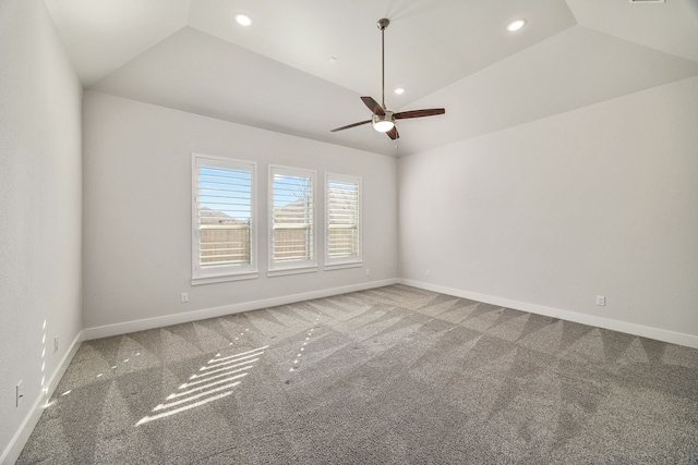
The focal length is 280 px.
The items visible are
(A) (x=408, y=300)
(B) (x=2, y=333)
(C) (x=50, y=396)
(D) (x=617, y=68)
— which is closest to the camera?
(B) (x=2, y=333)

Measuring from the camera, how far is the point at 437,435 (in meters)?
1.76

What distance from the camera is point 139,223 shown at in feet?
11.6

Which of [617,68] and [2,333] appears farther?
[617,68]

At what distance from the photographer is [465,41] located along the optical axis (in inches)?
117

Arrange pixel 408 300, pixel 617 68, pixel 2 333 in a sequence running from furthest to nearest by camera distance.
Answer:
pixel 408 300, pixel 617 68, pixel 2 333

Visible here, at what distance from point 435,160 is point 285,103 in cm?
313

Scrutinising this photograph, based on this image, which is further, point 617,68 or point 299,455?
point 617,68

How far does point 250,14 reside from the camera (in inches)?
102

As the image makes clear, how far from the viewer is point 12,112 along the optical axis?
5.27ft

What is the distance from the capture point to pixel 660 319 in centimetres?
322

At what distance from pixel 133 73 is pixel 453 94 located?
159 inches

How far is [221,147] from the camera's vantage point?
162 inches

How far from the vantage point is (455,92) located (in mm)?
3977

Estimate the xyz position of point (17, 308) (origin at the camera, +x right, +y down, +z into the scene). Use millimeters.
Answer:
(-1996, 460, 1676)

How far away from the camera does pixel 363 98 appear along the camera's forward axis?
2.46 m

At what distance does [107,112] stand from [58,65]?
1023mm

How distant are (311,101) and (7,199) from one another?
336cm

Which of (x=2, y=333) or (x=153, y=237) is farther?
(x=153, y=237)

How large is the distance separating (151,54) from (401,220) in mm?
5014

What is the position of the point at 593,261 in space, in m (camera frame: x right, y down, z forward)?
(3.26, 0.39, 3.70)

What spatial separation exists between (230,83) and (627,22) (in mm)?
4157

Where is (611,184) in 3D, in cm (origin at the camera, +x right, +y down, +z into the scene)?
(336, -61, 355)
